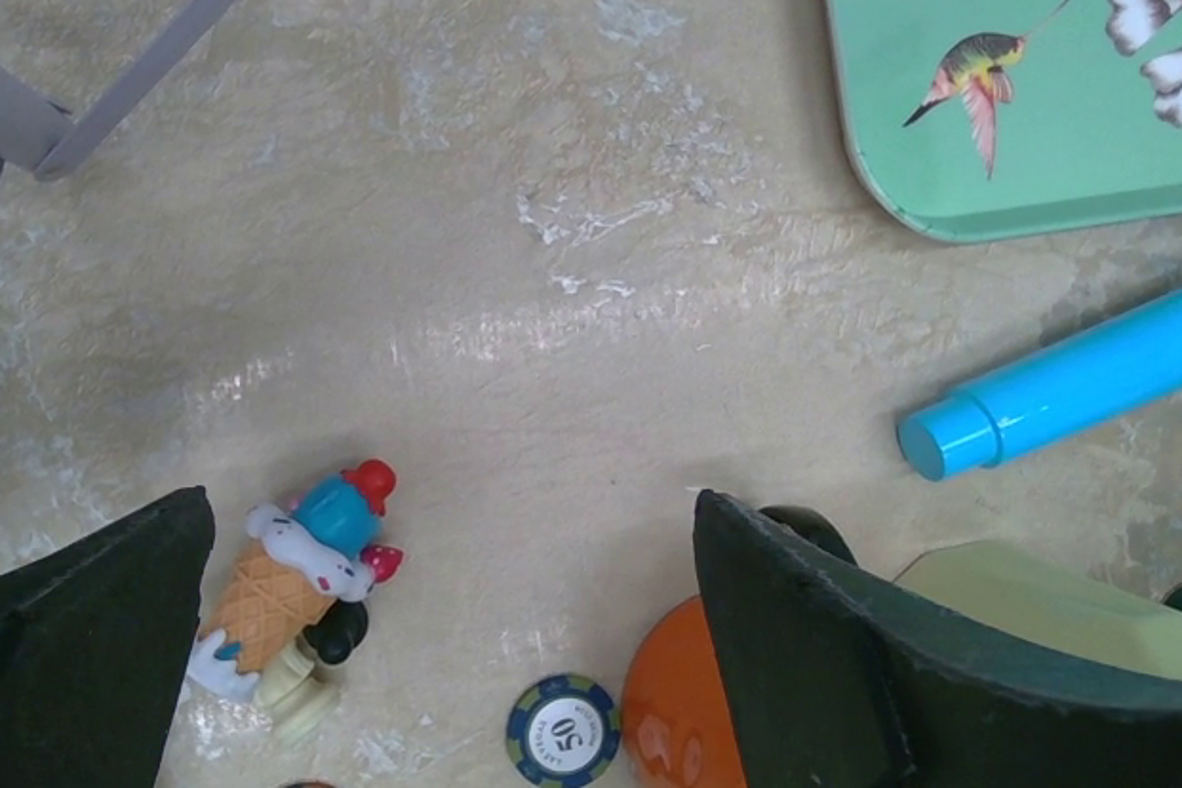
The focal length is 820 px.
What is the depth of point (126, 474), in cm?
25.9
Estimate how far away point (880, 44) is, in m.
0.294
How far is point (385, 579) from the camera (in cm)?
25.6
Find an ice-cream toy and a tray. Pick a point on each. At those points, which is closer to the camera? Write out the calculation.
Ice-cream toy: at (301, 573), depth ≈ 23.1 cm
Tray: at (1063, 40), depth ≈ 30.5 cm
Comparison: 23.1 < 30.5
Closer to the camera: ice-cream toy
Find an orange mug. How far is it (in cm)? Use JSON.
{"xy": [682, 750], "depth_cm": 24.2}
